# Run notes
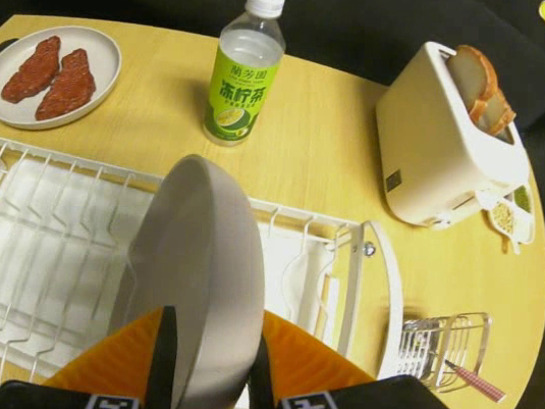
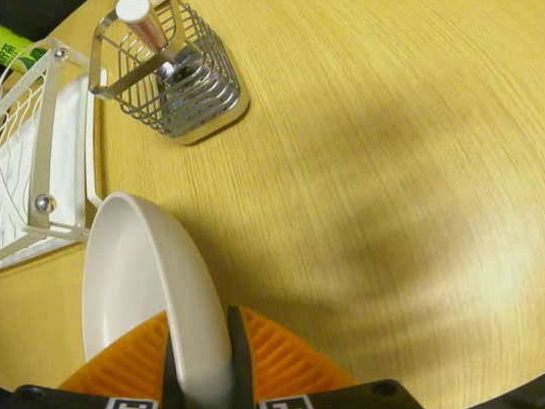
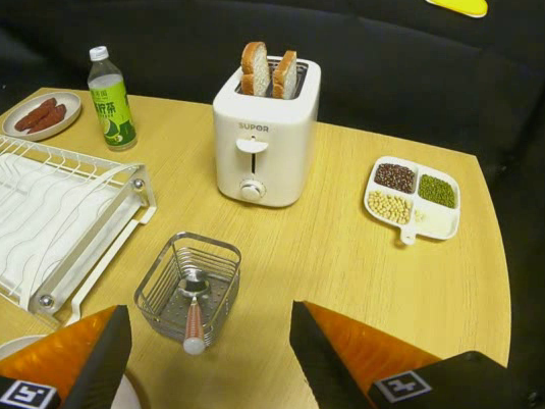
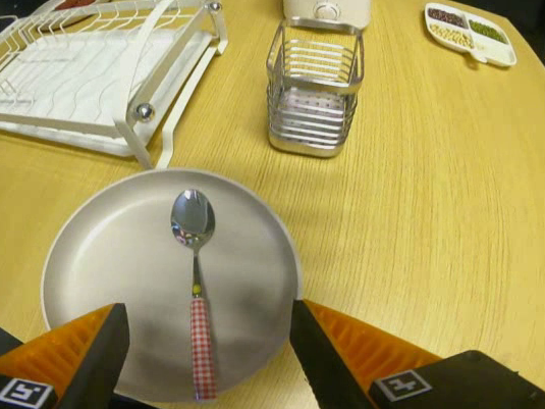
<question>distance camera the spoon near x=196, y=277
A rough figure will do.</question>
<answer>The spoon near x=196, y=277 appears at a camera distance of 226 mm.</answer>
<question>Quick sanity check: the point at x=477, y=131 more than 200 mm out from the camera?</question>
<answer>yep</answer>
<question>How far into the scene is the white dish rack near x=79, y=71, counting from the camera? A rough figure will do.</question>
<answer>The distance from the camera to the white dish rack near x=79, y=71 is 364 mm.</answer>
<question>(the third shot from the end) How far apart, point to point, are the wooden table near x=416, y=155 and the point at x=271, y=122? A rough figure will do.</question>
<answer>As the crow flies, the wooden table near x=416, y=155 to the point at x=271, y=122 is 100 mm.</answer>
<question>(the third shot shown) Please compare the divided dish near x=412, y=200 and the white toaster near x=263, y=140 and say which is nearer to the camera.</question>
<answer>Between the divided dish near x=412, y=200 and the white toaster near x=263, y=140, the one more in the foreground is the white toaster.</answer>
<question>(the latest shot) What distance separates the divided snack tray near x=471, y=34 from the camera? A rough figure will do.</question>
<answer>The range from the camera to the divided snack tray near x=471, y=34 is 364 mm.</answer>
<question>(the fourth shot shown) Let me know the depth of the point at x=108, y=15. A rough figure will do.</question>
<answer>Along the camera's viewing axis, the point at x=108, y=15 is 470 mm out.</answer>
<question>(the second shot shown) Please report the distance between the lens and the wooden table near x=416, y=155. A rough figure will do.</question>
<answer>From the lens, the wooden table near x=416, y=155 is about 175 mm away.</answer>
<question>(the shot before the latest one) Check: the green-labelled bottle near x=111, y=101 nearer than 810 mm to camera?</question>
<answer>yep</answer>
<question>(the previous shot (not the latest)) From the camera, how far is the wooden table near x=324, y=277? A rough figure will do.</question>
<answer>Looking through the camera, the wooden table near x=324, y=277 is about 374 mm away.</answer>
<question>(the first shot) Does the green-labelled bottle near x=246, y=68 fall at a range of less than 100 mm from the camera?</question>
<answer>nope</answer>
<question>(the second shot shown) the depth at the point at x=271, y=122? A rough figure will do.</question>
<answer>The estimated depth of the point at x=271, y=122 from the camera is 221 mm.</answer>
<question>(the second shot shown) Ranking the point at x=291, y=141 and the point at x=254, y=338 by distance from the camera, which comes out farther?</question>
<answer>Of the pair the point at x=291, y=141 and the point at x=254, y=338, the one farther out is the point at x=291, y=141.</answer>
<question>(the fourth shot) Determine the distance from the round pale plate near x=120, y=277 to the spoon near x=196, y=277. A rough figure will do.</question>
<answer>The direct distance between the round pale plate near x=120, y=277 and the spoon near x=196, y=277 works out to 63 mm.</answer>
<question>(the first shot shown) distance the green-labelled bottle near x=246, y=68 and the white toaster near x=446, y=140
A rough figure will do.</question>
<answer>The direct distance between the green-labelled bottle near x=246, y=68 and the white toaster near x=446, y=140 works out to 213 mm.</answer>
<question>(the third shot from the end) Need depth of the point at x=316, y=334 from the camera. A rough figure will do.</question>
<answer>The point at x=316, y=334 appears at a camera distance of 177 mm.</answer>
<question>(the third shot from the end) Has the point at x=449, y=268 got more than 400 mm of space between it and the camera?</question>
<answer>nope</answer>
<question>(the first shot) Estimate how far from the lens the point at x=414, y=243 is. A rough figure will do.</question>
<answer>The point at x=414, y=243 sits 399 mm from the camera.</answer>
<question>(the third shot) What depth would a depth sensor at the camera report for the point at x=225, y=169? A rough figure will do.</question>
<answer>Relative to the camera, the point at x=225, y=169 sits at a depth of 426 mm.</answer>
